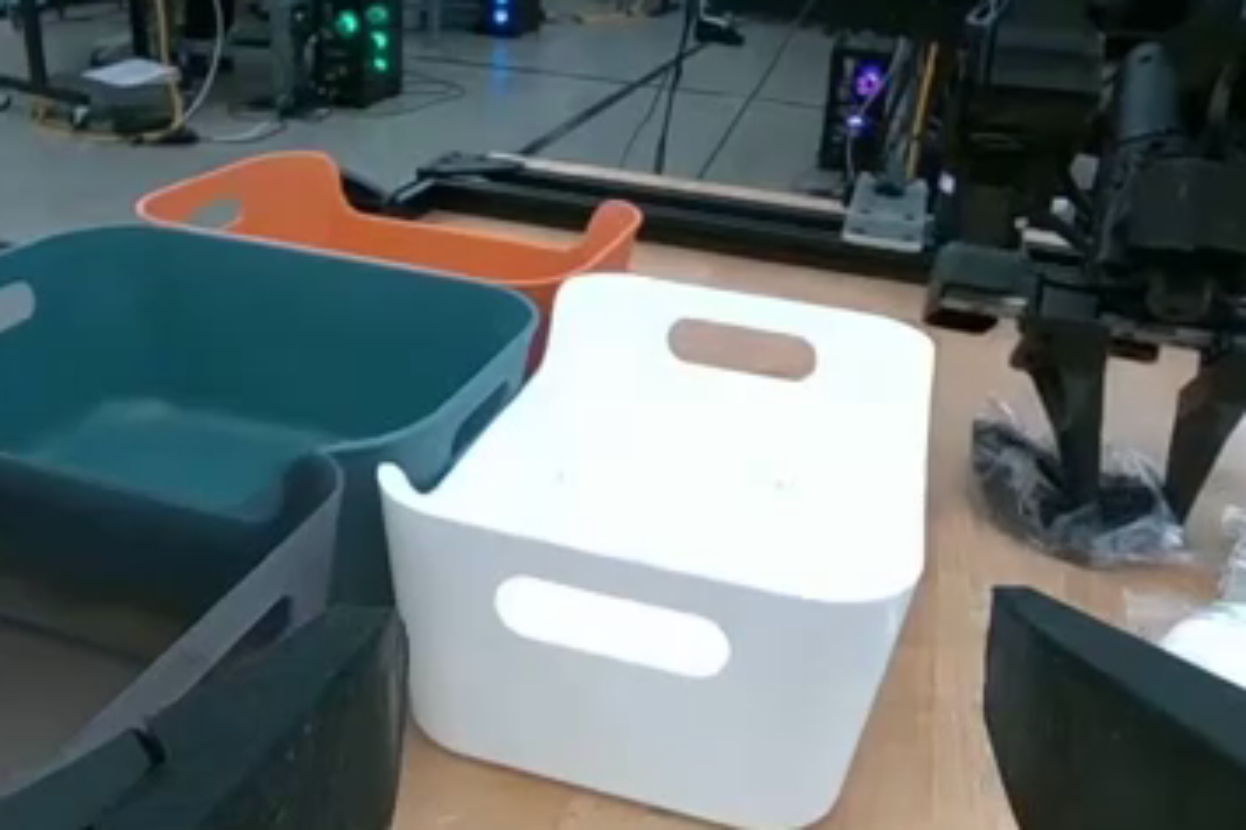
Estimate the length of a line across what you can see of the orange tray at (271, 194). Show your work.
Real span ≈ 21.4 cm
Edges: (150, 193), (624, 269)
Span in the image = sqrt((624 - 150)^2 + (269 - 193)^2) = 480 px
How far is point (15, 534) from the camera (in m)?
0.354
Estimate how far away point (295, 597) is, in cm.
27.2
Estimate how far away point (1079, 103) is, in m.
0.634
